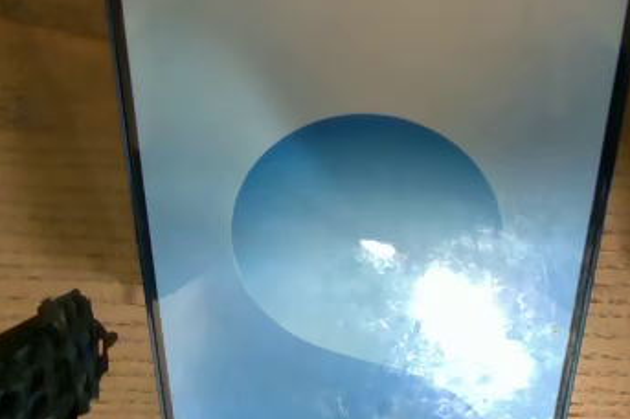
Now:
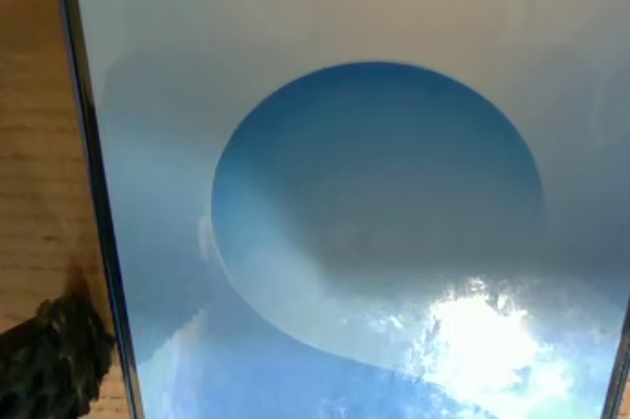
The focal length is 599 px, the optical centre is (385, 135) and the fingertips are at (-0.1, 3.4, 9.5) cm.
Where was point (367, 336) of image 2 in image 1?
[360, 335]
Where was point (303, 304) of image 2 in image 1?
[306, 308]
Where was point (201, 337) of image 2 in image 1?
[220, 337]
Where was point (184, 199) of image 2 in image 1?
[209, 222]
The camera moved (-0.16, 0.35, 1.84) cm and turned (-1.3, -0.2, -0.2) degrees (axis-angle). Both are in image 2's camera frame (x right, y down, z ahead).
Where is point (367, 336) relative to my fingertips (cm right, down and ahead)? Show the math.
In image 1: (360, 335)
Lens distortion: small
Corrected for the turn = (360, 335) rotated by (1.3, 0.2, 0.2) degrees = (362, 320)
Shift in y = 320 - 336 = -16 px
Pixels from centre = 320 - 135 = 185 px
Depth = (focal length × move down - pixels from centre × move ahead) / shift = (599 × 0.35 - 185 × 1.84) / (-16) = (209.65 - 340.4) / (-16) = -130.75 / (-16) = 8.2 cm
Right of the camera = (x - centre x) × depth / focal length = (367 - 385) × 8.2 / 599 = -0.2 cm
Down from the camera = (y - centre y) × depth / focal length = (336 - 135) × 8.2 / 599 = 2.8 cm
From the fingertips = (right, down, depth) - fingertips = (-0.2, 2.8, 8.2) - (-0.1, 3.4, 9.5) = (-0.1, -0.6, -1.3) cm
Would closing now pinch that exact spot? maybe
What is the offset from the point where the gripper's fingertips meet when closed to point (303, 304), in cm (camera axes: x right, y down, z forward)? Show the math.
In image 1: (306, 308)
Lens distortion: small, but the parallax is too slight for a reliable depth
Estimated depth ≈ 8.4 cm
Right of the camera = (x - centre x) × depth / focal length = (303 - 385) × 8.4 / 599 = -1.1 cm
Down from the camera = (y - centre y) × depth / focal length = (304 - 135) × 8.4 / 599 = 2.4 cm
From the fingertips = (right, down, depth) - fingertips = (-1.1, 2.4, 8.4) - (-0.1, 3.4, 9.5) = (-1.0, -1.0, -1.1) cm
Would closing now pinch that exact spot? maybe
